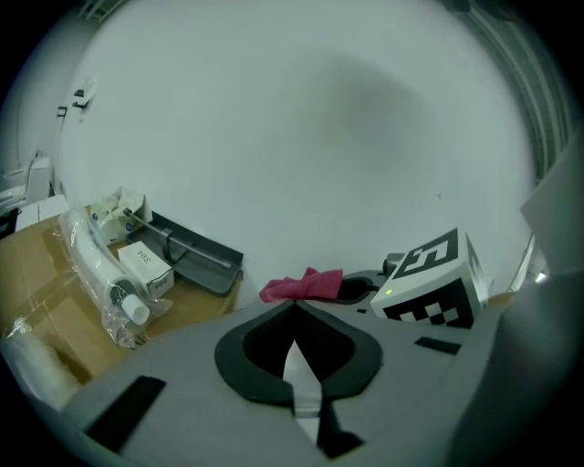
How far is the surface at (x=411, y=233) from me, looking through this camera in millimetres?
287

In terms of distance to the camera, which is greater: the surface at (x=297, y=140) or the surface at (x=384, y=305)?
surface at (x=297, y=140)

Would you say the surface at (x=403, y=218) sits under 500 mm away from the camera? True or false?
true

What's the depth to the surface at (x=199, y=243) in millimetres?
297

Where along the depth axis is the surface at (x=367, y=260), counting from the camera in millimetres?
310

Camera distance of the surface at (x=307, y=115) in millimetres?
215

